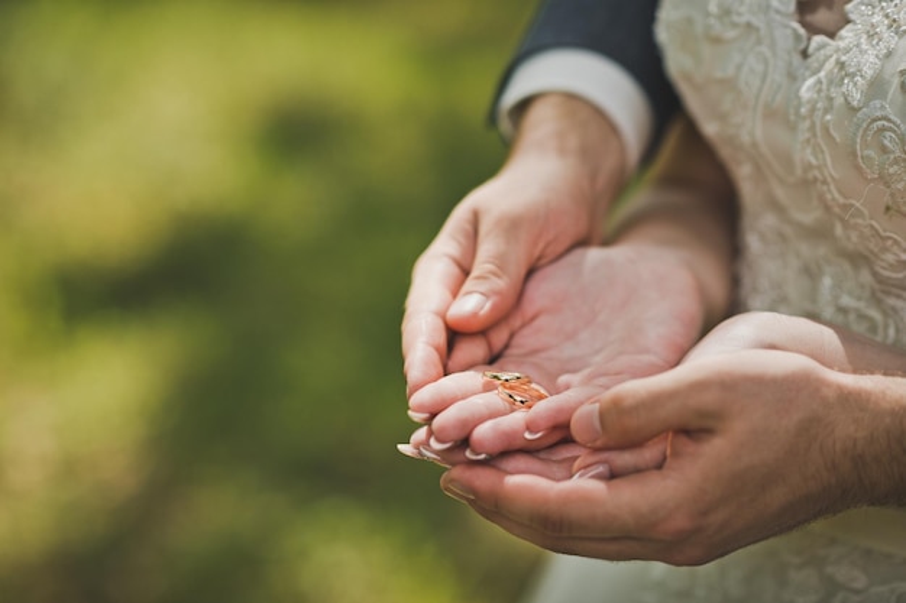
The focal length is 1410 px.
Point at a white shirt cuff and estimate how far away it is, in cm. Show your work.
Location: (586, 87)
Edge pixels: (513, 73), (653, 114)
Size in pixels = sqrt((653 - 513)^2 + (114 - 73)^2) = 146 px
True size: about 8.3 cm
Distance = focal length * true size / size in pixels = 1410 * 8.3 / 146 = 80.2 cm
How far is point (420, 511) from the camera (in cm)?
108.6
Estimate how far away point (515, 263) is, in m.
0.71
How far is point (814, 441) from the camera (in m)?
0.59
